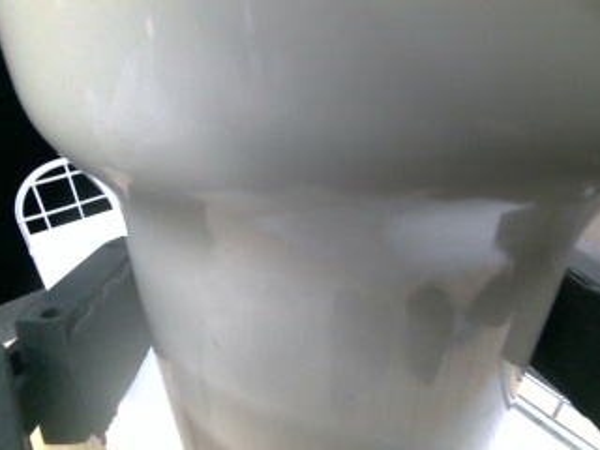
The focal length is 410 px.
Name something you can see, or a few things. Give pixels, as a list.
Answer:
- tumbler (345, 141)

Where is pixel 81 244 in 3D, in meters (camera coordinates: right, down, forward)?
(-0.159, 0.014, 0.291)

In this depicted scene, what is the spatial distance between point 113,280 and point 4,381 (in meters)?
0.023

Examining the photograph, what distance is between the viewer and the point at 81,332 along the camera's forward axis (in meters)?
0.065

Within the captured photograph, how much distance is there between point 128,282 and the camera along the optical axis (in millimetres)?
78

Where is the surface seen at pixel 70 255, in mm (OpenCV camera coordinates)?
(-161, 22, 281)

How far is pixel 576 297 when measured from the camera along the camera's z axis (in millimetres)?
73

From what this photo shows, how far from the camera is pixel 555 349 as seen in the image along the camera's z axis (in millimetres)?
78

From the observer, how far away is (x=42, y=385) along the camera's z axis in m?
0.065

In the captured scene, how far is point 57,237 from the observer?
0.302 metres

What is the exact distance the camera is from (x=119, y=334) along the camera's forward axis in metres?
0.076

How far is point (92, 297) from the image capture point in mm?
70
